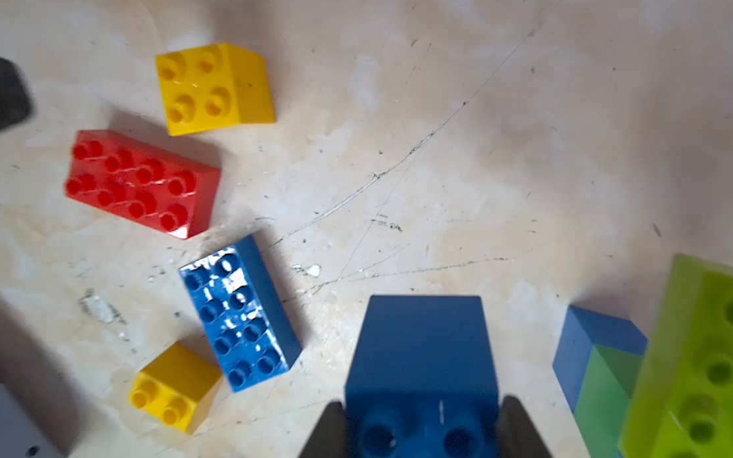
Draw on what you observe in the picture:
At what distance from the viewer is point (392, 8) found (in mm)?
202

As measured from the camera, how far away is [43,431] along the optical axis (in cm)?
28.3

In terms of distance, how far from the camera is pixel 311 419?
0.829ft

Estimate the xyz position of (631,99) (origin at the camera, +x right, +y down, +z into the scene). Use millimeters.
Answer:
(124, -56, 191)

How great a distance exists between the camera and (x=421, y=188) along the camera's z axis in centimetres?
21.7

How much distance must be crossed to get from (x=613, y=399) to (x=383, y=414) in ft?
0.36

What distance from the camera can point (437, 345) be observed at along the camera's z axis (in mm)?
107

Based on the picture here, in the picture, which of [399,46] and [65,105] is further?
[65,105]

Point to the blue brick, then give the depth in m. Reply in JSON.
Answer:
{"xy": [423, 409], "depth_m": 0.093}

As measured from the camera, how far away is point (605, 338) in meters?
0.19

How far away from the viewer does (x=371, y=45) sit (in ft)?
0.68

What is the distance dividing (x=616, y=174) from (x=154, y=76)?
9.11 inches

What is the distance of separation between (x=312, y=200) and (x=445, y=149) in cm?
7.1

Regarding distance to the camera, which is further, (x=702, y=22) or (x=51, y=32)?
(x=51, y=32)

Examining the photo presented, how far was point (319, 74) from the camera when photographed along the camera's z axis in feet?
0.70

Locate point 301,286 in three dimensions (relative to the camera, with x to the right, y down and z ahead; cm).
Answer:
(-3.2, 2.6, 23.8)

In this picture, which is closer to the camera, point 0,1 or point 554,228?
point 554,228

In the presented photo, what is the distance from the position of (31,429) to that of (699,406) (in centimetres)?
30.5
